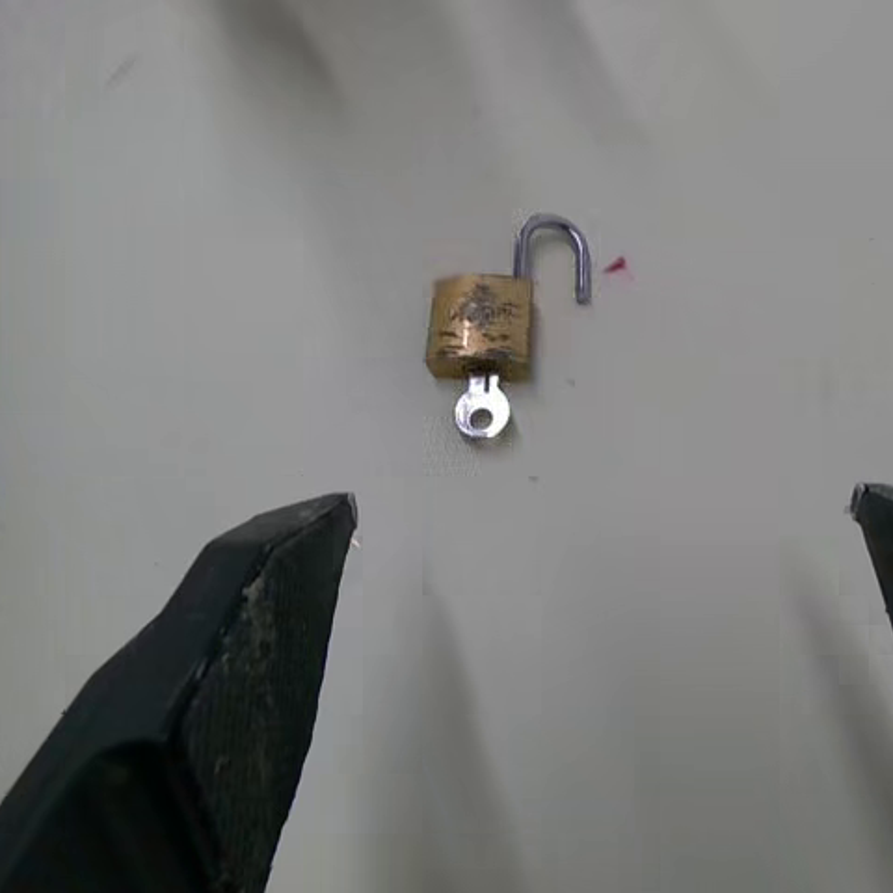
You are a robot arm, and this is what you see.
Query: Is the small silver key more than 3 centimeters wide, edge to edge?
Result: No.
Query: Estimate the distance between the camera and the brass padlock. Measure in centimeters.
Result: 16
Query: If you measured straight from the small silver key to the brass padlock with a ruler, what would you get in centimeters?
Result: 2
